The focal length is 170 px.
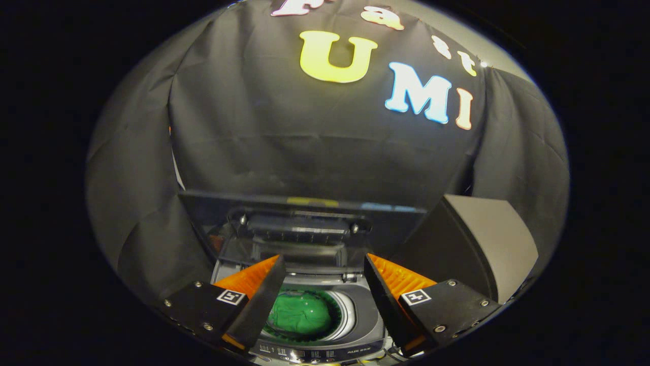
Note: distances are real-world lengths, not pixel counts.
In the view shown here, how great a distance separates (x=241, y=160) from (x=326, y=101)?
0.418 meters

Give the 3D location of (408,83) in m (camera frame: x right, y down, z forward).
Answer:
(0.360, -0.551, 0.529)

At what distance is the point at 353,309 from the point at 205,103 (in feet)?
2.725

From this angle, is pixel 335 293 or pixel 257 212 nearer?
pixel 257 212

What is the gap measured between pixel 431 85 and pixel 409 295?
0.913 m

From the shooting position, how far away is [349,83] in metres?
0.526

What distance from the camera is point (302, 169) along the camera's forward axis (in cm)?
68.6

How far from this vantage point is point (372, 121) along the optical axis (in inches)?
24.64

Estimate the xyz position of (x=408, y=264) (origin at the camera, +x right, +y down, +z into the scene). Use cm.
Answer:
(19.5, 20.7, 33.3)

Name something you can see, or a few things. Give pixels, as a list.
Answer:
- small grey top-loading washing machine [363,315]

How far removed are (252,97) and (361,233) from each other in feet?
1.962

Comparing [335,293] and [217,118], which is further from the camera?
[217,118]

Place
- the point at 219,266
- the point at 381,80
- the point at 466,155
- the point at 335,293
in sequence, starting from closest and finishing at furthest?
the point at 219,266 → the point at 335,293 → the point at 381,80 → the point at 466,155

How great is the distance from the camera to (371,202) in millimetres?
850

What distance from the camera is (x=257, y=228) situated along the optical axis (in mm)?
199

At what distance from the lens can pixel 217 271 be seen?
0.258 metres

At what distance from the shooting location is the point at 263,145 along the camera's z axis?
1.909ft

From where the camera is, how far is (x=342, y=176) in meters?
0.740
